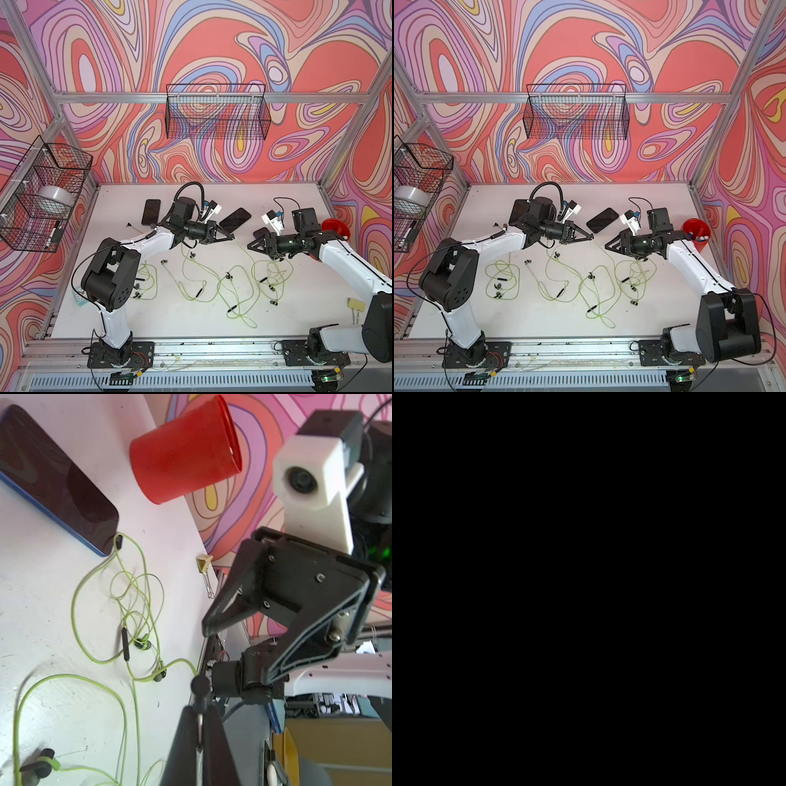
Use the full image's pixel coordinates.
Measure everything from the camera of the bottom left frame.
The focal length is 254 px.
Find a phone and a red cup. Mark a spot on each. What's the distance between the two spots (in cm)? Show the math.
Phone: pixel (48, 480), depth ≈ 24.9 cm
Red cup: pixel (186, 462), depth ≈ 37.3 cm
Offset across the image ≈ 14.9 cm
Depth offset = 37.3 − 24.9 = 12.4 cm
Total distance = √(offset across the image² + depth offset²) = √(14.9² + 12.4²) = 19.4 cm
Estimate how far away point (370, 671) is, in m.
0.397
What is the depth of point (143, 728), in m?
0.313
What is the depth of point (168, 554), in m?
0.453
